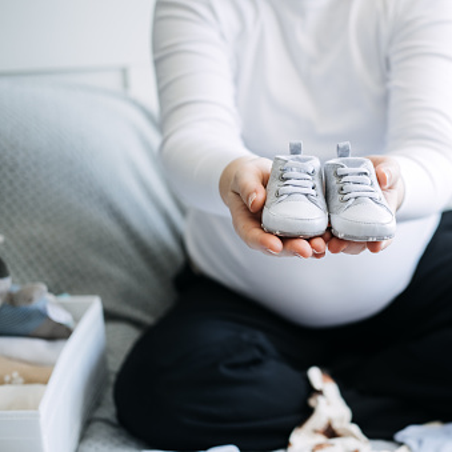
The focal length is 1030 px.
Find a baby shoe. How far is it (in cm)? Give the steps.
Location: (356, 199)
Opposite edges: (338, 144), (374, 240)
Apparent span = √((374 - 338)² + (240 - 144)²) = 103 px
Actual span ≈ 9.6 cm
Distance from the camera = focal length × actual span / apparent span = 1030 × 9.6 / 103 = 96.0 cm
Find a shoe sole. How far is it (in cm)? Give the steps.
Location: (294, 234)
Opposite edges: (263, 230), (322, 235)
Apparent span = √((322 - 263)² + (235 - 230)²) = 59 px
Actual span ≈ 5.4 cm
Distance from the camera = focal length × actual span / apparent span = 1030 × 5.4 / 59 = 94.3 cm
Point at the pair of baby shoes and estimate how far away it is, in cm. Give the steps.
Location: (326, 198)
Opposite edges: (267, 186), (394, 212)
Apparent span = √((394 - 267)² + (212 - 186)²) = 130 px
Actual span ≈ 12.1 cm
Distance from the camera = focal length × actual span / apparent span = 1030 × 12.1 / 130 = 95.9 cm
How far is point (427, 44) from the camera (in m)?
1.227
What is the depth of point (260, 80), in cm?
126.9
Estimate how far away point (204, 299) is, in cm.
125.8
